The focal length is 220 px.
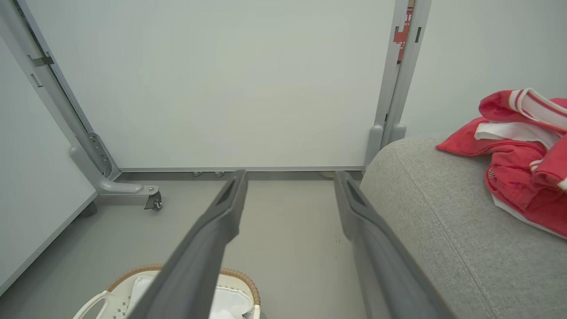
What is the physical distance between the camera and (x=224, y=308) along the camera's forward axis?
436mm

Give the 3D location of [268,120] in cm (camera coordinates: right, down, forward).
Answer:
(-4.5, -12.0, 68.6)

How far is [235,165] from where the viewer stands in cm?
79.4

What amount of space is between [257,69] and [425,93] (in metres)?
0.482

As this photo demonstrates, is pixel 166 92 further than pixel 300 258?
Yes

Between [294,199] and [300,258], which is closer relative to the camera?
[300,258]

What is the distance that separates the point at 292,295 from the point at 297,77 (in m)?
0.557

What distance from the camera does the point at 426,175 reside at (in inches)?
12.57

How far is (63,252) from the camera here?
2.060 ft

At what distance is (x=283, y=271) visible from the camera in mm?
547

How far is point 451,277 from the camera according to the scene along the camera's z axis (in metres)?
0.221

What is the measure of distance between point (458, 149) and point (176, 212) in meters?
0.779

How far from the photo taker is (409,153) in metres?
0.373

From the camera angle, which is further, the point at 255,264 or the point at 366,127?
the point at 366,127

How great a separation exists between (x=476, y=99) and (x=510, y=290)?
2.062 feet

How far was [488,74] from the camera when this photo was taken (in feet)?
1.867

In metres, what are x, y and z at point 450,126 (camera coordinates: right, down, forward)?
(0.522, -0.101, 0.662)

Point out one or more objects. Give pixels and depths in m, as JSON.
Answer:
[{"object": "seat", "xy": [434, 208], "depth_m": 0.278}]
